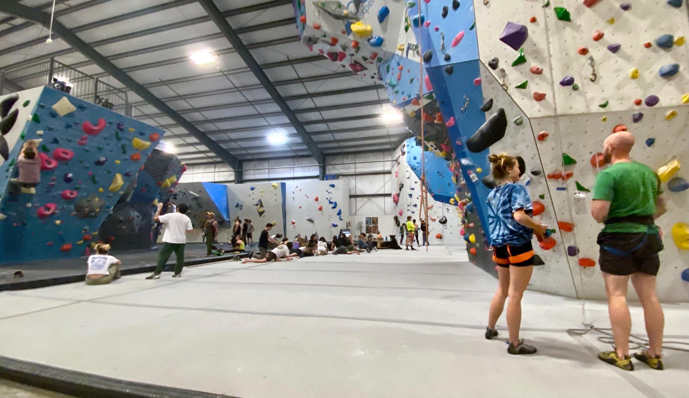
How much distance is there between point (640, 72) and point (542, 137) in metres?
0.90

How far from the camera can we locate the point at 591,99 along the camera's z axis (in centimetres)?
284

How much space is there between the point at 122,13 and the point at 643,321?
14995 mm

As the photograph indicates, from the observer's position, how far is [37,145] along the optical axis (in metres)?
5.34

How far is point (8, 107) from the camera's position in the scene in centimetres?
563

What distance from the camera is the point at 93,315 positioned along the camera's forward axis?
246 centimetres

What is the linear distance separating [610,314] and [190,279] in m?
4.44

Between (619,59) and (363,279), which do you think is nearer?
(619,59)

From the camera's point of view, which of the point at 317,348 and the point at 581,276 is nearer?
the point at 317,348

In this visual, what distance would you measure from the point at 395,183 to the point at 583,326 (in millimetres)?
15965

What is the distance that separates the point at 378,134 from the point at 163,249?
49.6 feet

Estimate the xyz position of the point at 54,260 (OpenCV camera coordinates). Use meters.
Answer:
(-5.38, 1.15, 5.88)

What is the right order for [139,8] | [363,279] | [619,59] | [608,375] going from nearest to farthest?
[608,375]
[619,59]
[363,279]
[139,8]

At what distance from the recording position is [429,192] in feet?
31.9

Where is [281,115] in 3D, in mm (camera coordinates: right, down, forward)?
(-3245, -4317, 16438)

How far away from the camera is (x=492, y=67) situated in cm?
320

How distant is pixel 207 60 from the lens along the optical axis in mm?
12719

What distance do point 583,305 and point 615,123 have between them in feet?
5.29

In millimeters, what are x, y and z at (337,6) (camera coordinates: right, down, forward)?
(-105, -2972, 4875)

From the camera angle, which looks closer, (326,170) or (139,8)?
(139,8)

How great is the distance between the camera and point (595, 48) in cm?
286

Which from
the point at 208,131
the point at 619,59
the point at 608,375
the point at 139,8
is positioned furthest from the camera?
the point at 208,131

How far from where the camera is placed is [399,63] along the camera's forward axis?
15.2 ft
